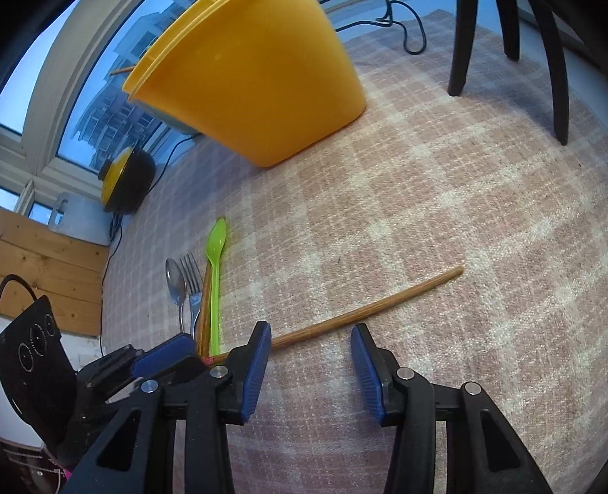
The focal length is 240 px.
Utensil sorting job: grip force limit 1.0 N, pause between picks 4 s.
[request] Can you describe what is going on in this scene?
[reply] A robot gripper with blue-padded fingers reaches over a table covered in a checked cloth. A few utensils lie on the cloth, including a spoon, a fork and a thin wooden stick, with a yellow container behind them. Windows in the background look out on a building.
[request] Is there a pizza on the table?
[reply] No, there's no pizza.
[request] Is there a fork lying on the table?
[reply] Yes, a fork is lying on the cloth beside the other utensils.
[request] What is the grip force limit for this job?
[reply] 1.0 N
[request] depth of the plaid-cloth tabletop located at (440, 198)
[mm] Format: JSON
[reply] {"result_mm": 118}
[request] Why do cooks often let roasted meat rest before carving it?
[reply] Resting helps the meat hold on to its juices when it is cut.
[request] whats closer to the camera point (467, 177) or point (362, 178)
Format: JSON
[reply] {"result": "point (467, 177)"}
